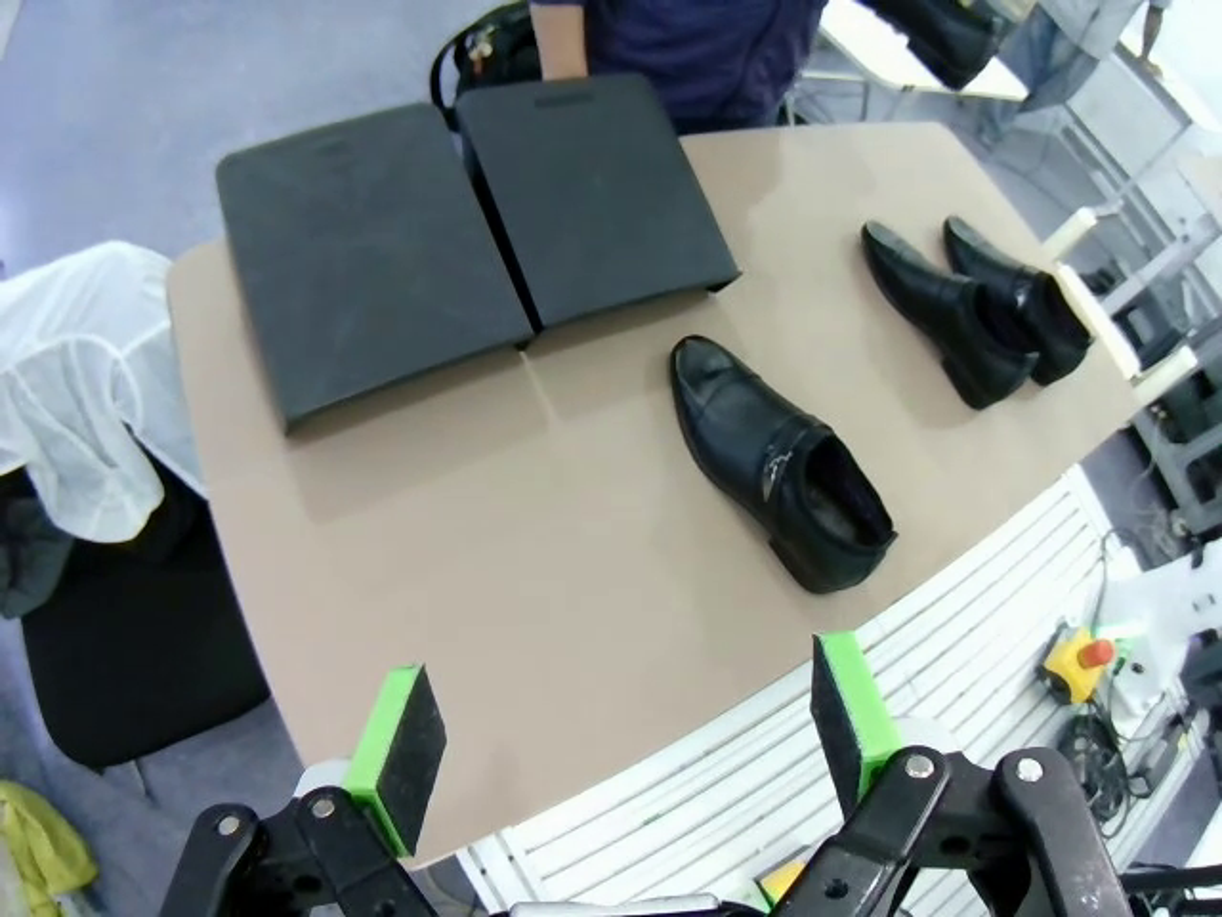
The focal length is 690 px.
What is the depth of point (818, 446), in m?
0.564
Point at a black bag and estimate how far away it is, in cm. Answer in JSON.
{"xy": [493, 46], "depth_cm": 149.9}
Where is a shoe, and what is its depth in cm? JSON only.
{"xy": [774, 459], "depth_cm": 56.1}
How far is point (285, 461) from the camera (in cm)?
52.7
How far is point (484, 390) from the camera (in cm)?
59.8
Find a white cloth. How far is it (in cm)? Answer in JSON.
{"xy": [90, 381], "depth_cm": 72.4}
